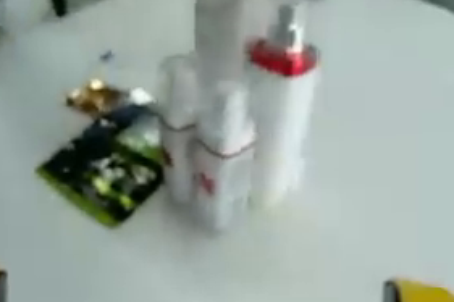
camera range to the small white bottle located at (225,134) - 195mm
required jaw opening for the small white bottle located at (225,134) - 36mm
